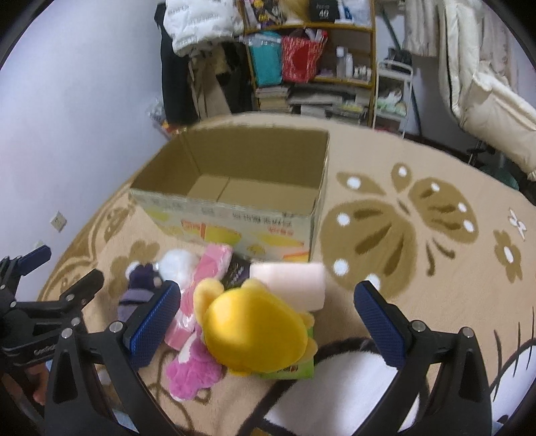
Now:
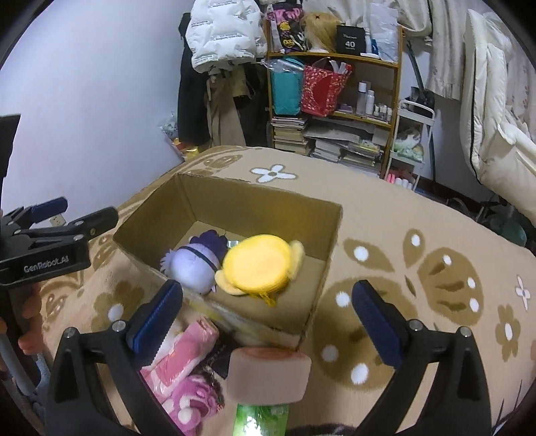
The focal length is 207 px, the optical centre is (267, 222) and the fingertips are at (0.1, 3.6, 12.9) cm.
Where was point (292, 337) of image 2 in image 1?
[303, 224]
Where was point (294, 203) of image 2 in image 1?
[288, 137]
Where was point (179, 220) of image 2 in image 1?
[185, 177]
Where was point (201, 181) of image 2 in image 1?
[204, 133]
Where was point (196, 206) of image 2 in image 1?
[200, 159]
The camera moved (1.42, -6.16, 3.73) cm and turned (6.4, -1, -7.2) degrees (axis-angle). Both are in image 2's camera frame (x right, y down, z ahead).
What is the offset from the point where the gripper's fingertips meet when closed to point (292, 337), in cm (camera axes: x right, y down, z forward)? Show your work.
Match in image 1: (303, 224)
Lens distortion: too large to triangulate
Estimated depth ≈ 13.6 cm
Right of the camera ≈ 1.8 cm
Down from the camera ≈ 8.5 cm
Offset = (right, down, depth) − fingertips = (1.8, 8.5, 13.6) − (0.1, 3.6, 12.9) = (1.7, 4.9, 0.7) cm
Would the fingertips close on that exact spot? no
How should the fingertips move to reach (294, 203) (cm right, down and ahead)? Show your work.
Match in image 1: (288, 137)
Lens distortion: too large to triangulate
Estimated depth ≈ 24.0 cm
Right of the camera = (x − centre x) × depth ÷ focal length = (294 − 267) × 24.0 ÷ 207 = 3.1 cm
Down from the camera = (y − centre y) × depth ÷ focal length = (203 − 222) × 24.0 ÷ 207 = -2.2 cm
Offset = (right, down, depth) − fingertips = (3.1, -2.2, 24.0) − (0.1, 3.6, 12.9) = (3.0, -5.8, 11.1) cm
Would the fingertips close on that exact spot? no
